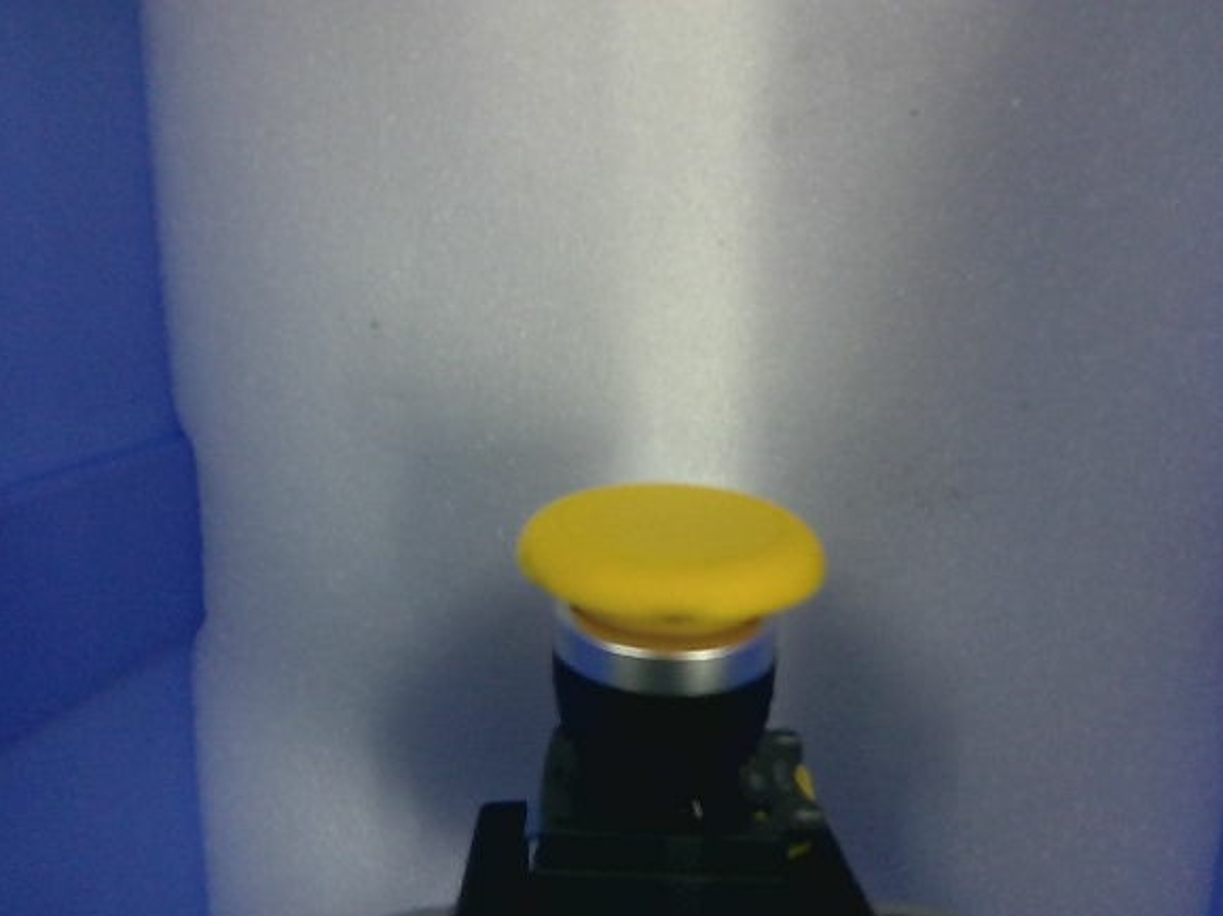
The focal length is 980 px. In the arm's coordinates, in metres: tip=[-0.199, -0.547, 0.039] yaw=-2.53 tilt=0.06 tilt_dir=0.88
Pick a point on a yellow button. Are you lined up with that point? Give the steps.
Yellow button: at (671, 561)
Where the gripper would land: (645, 861)
Gap right in the image ~ 0.003 m
Gap up in the image ~ 0.054 m
Image right, in the arm's axes = (cos(yaw), sin(yaw)) = (cos(-2.53), sin(-2.53)) = (-0.819, -0.574)
Image up, in the arm's axes = (-sin(yaw), cos(yaw)) = (0.574, -0.819)
Move = gap right * image right + gap up * image up = 0.003 * (-0.819, -0.574) + 0.054 * (0.574, -0.819) = (0.029, -0.046) m
New position = tip + move = (-0.199, -0.547) + (0.029, -0.046) = (-0.170, -0.593) m
Distance to move = sqrt(0.029**2 + (-0.046)**2) = 0.054 m
Lined up (within 0.02 m)? 0.054 >= 0.02, so no
